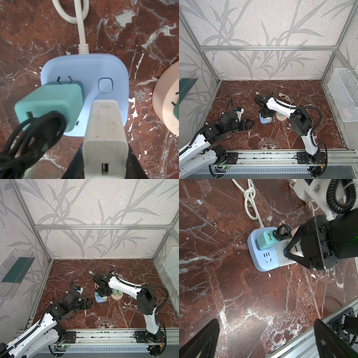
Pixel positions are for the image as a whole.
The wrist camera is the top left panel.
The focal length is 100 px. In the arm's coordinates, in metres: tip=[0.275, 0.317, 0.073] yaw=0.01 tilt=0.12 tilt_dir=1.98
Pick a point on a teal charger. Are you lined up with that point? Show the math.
Teal charger: at (51, 103)
Spot straight below the gripper: (102, 147)
Offset right in the picture ~ -0.035 m
Offset up in the picture ~ 0.046 m
Picture right, in the arm's axes = (cos(yaw), sin(yaw)) = (cos(0.01), sin(0.01)) = (1.000, 0.010)
Picture up, in the arm's axes = (-sin(yaw), cos(yaw)) = (-0.010, 1.000)
Move = offset right * picture right + offset up * picture up = -0.035 * (1.000, 0.010) + 0.046 * (-0.010, 1.000) = (-0.035, 0.046) m
Goal = tip + move = (0.275, 0.317) + (-0.035, 0.046) = (0.240, 0.363) m
Distance to move = sqrt((-0.035)**2 + 0.046**2) = 0.058 m
Lined up (within 0.02 m)? 0.058 >= 0.02, so no
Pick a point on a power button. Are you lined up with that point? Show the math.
Power button: at (105, 87)
Spot straight below the gripper: (102, 147)
Offset right in the picture ~ 0.001 m
Offset up in the picture ~ 0.042 m
Picture right, in the arm's axes = (cos(yaw), sin(yaw)) = (cos(0.01), sin(0.01)) = (1.000, 0.010)
Picture up, in the arm's axes = (-sin(yaw), cos(yaw)) = (-0.010, 1.000)
Move = offset right * picture right + offset up * picture up = 0.001 * (1.000, 0.010) + 0.042 * (-0.010, 1.000) = (0.001, 0.042) m
Goal = tip + move = (0.275, 0.317) + (0.001, 0.042) = (0.276, 0.359) m
Distance to move = sqrt(0.001**2 + 0.042**2) = 0.042 m
Lined up (within 0.02 m)? 0.042 >= 0.02, so no
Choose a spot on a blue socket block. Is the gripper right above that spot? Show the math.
Blue socket block: at (87, 70)
Spot straight below the gripper: (102, 147)
Offset right in the picture ~ -0.017 m
Offset up in the picture ~ 0.059 m
Picture right, in the arm's axes = (cos(yaw), sin(yaw)) = (cos(0.01), sin(0.01)) = (1.000, 0.010)
Picture up, in the arm's axes = (-sin(yaw), cos(yaw)) = (-0.010, 1.000)
Move = offset right * picture right + offset up * picture up = -0.017 * (1.000, 0.010) + 0.059 * (-0.010, 1.000) = (-0.018, 0.059) m
Goal = tip + move = (0.275, 0.317) + (-0.018, 0.059) = (0.257, 0.376) m
Distance to move = sqrt((-0.018)**2 + 0.059**2) = 0.062 m
Lined up (within 0.02 m)? 0.062 >= 0.02, so no
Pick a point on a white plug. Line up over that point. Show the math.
White plug: at (106, 130)
Spot straight below the gripper: (102, 147)
Offset right in the picture ~ 0.003 m
Offset up in the picture ~ 0.029 m
Picture right, in the arm's axes = (cos(yaw), sin(yaw)) = (cos(0.01), sin(0.01)) = (1.000, 0.010)
Picture up, in the arm's axes = (-sin(yaw), cos(yaw)) = (-0.010, 1.000)
Move = offset right * picture right + offset up * picture up = 0.003 * (1.000, 0.010) + 0.029 * (-0.010, 1.000) = (0.003, 0.029) m
Goal = tip + move = (0.275, 0.317) + (0.003, 0.029) = (0.278, 0.346) m
Distance to move = sqrt(0.003**2 + 0.029**2) = 0.029 m
Already lined up (within 0.02 m)? 0.029 >= 0.02, so no
